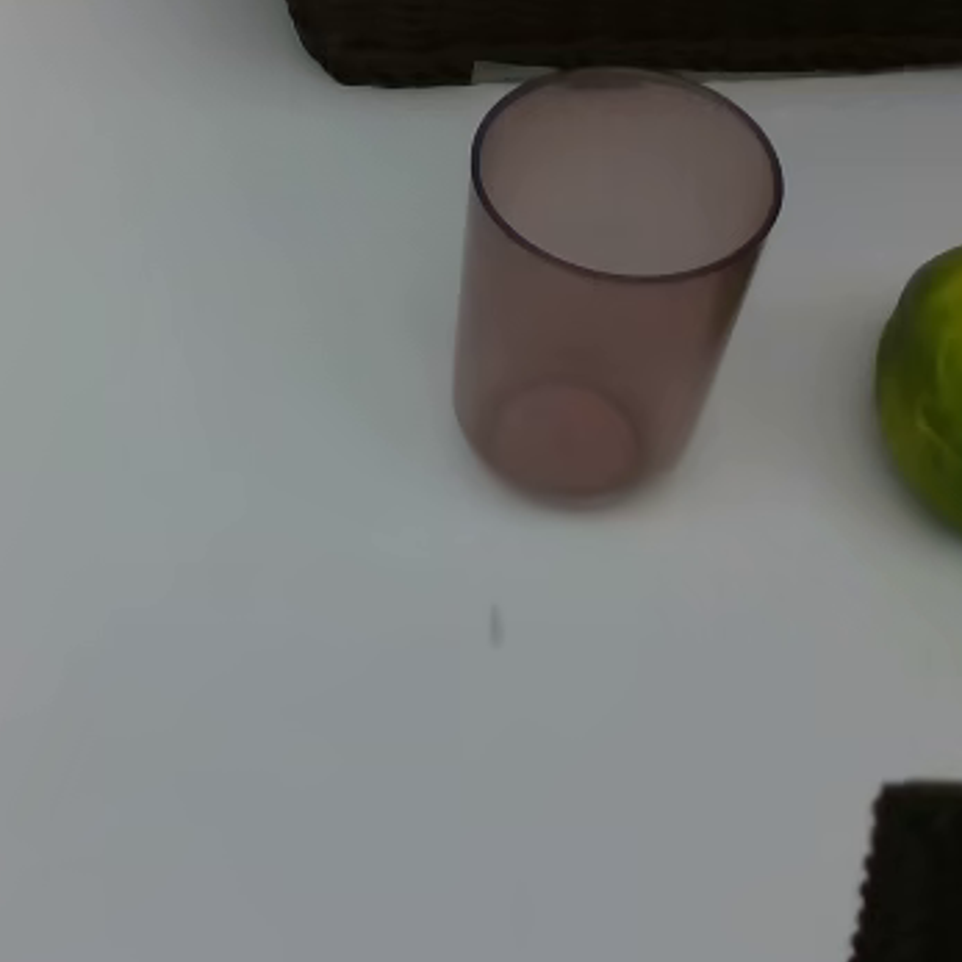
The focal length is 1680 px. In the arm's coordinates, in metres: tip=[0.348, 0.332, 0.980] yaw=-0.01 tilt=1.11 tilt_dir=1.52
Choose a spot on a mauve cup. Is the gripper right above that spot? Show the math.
Mauve cup: at (616, 292)
Going straight down, the gripper lands: below the image
Offset right in the image ≈ 0.077 m
Offset up in the image ≈ 0.197 m
Image right, in the arm's axes = (cos(yaw), sin(yaw)) = (cos(-0.01), sin(-0.01)) = (1.000, -0.010)
Image up, in the arm's axes = (-sin(yaw), cos(yaw)) = (0.010, 1.000)
Move = offset right · image right + offset up · image up = 0.077 · (1.000, -0.010) + 0.197 · (0.010, 1.000) = (0.079, 0.196) m
Target = tip + move = (0.348, 0.332) + (0.079, 0.196) = (0.427, 0.528) m
Length of the move = √(0.079² + 0.196²) = 0.211 m
Lined up (within 0.02 m)? 0.211 ≥ 0.02, so no
